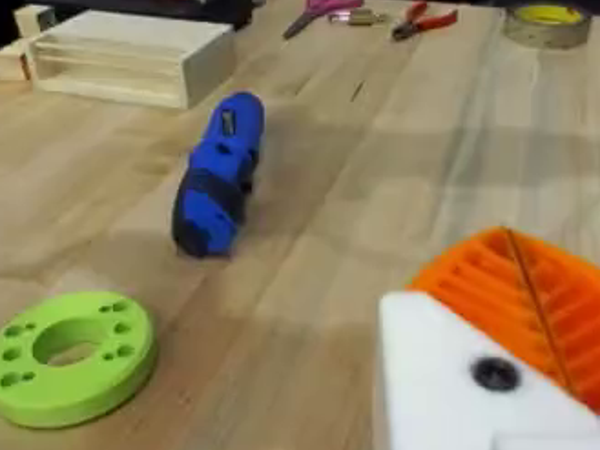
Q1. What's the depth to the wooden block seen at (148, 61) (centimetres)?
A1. Approximately 65.2 centimeters.

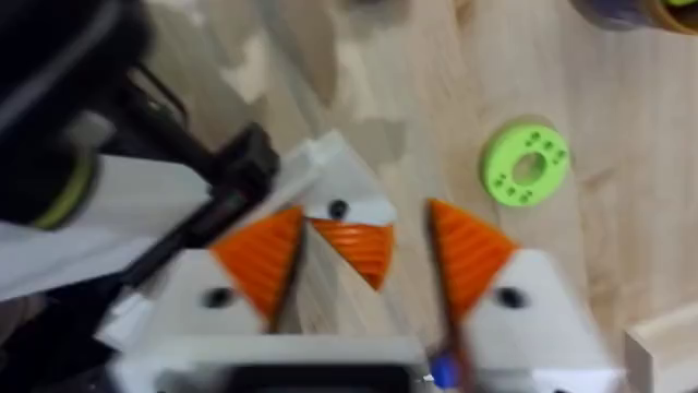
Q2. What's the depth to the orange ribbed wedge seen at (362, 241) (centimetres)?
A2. Approximately 22.3 centimeters.

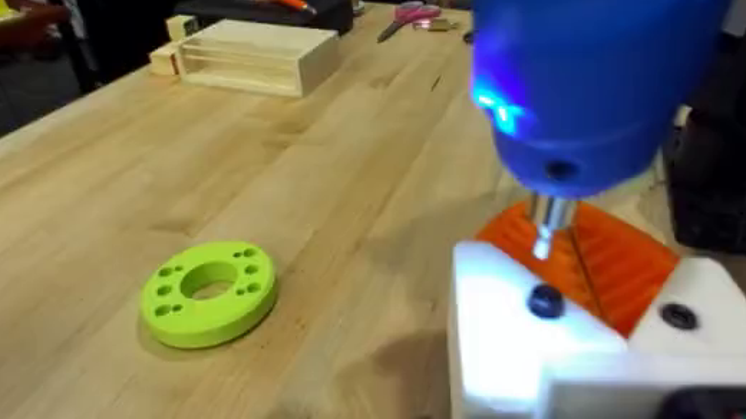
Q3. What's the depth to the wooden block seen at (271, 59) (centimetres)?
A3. Approximately 65.3 centimeters.

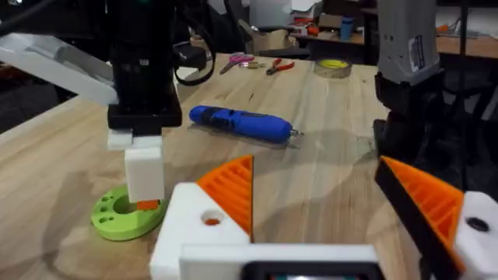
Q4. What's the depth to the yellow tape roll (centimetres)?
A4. Approximately 79.4 centimeters.

